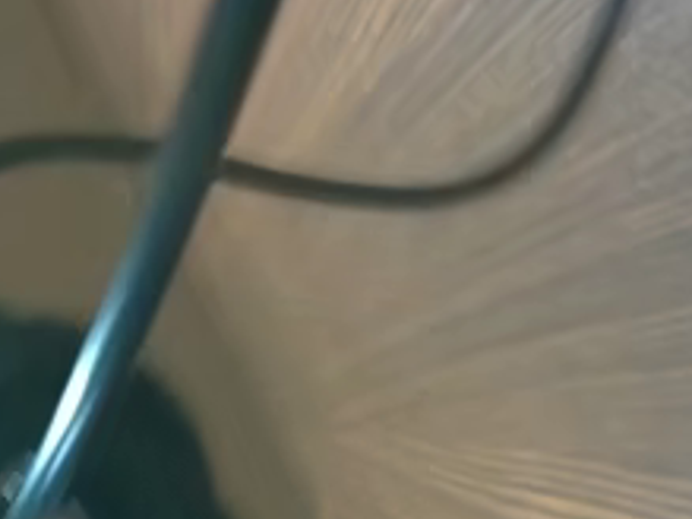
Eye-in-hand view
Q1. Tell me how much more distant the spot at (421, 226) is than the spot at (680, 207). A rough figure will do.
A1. Around 12 centimeters.

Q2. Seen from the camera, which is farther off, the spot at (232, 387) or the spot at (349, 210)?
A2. The spot at (232, 387).

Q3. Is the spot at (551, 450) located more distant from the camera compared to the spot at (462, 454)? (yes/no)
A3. No.

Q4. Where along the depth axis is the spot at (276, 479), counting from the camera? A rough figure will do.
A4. Around 84 centimeters.

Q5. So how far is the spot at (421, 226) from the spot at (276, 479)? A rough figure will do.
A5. Around 57 centimeters.

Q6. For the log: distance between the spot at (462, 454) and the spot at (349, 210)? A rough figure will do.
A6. Around 10 centimeters.

